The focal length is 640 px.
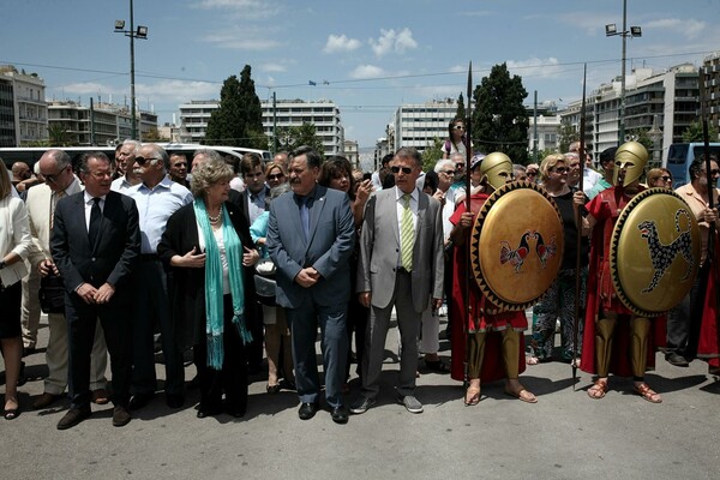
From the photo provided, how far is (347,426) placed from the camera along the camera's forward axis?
4.56 m

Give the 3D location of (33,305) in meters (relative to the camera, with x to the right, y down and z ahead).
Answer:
(-3.40, 0.68, 6.66)

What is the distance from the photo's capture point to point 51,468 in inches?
154

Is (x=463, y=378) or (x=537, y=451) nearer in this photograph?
(x=537, y=451)

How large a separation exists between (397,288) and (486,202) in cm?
92

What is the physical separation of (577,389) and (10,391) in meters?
4.50

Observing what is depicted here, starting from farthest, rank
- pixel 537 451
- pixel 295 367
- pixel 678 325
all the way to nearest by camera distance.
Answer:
pixel 678 325 → pixel 295 367 → pixel 537 451

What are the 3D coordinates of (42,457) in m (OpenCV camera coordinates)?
(-2.01, 1.38, 4.06)

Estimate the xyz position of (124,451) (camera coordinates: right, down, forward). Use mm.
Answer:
(-1526, 1371, 4148)

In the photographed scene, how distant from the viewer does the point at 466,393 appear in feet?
16.5

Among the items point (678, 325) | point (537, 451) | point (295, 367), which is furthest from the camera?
point (678, 325)

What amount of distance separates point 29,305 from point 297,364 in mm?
3504

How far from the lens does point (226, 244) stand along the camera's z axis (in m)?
4.72

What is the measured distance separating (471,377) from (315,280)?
1.55m

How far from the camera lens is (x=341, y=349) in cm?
474

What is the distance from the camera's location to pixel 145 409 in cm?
498

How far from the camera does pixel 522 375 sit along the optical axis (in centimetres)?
572

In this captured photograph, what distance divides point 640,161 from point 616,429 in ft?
6.72

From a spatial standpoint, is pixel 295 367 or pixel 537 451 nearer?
pixel 537 451

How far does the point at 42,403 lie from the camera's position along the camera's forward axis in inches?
197

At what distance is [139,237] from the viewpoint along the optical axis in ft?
15.6

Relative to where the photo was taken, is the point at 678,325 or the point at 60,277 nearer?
the point at 60,277

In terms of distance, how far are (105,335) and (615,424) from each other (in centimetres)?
375
